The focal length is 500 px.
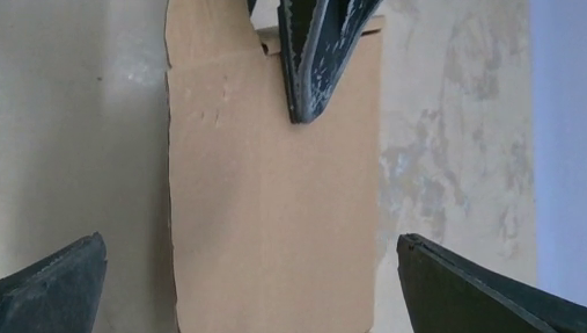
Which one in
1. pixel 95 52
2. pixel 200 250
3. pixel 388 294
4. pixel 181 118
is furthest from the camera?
pixel 388 294

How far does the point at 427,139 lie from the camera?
0.474 metres

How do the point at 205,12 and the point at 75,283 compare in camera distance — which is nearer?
the point at 75,283

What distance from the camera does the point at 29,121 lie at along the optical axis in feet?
0.832

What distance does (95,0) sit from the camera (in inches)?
11.03

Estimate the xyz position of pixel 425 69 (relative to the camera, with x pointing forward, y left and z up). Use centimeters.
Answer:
(48.1, -12.4, 9.2)

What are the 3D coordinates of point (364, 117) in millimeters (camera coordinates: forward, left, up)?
(252, -34, 24)

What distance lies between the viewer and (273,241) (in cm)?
21.1

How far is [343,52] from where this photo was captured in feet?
0.654

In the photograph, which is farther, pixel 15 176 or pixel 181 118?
pixel 15 176

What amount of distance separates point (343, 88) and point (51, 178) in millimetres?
160

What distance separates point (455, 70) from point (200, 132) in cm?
41.1

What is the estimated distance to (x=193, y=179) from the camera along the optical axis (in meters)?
0.164

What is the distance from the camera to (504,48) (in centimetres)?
58.2

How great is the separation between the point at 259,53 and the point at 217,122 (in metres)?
0.031

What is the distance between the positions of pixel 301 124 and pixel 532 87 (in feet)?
1.643

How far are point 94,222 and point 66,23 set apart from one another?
0.367ft

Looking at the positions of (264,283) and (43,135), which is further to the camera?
(43,135)

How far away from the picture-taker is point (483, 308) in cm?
9.6

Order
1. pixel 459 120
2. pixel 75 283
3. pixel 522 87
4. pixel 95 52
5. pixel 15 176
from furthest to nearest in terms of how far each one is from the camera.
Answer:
pixel 522 87 → pixel 459 120 → pixel 95 52 → pixel 15 176 → pixel 75 283

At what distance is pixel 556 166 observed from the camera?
0.619 m

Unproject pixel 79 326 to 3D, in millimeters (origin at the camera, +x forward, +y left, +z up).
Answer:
(122, 53, -39)

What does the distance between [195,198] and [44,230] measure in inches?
5.29
